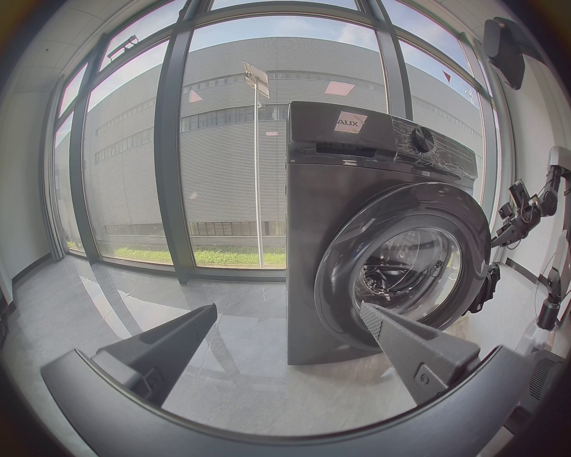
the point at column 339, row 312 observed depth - 34cm
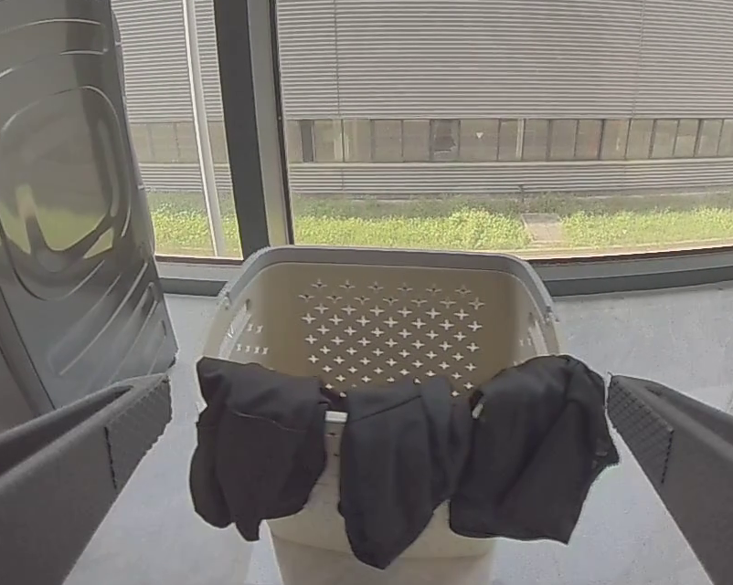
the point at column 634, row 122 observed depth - 93cm
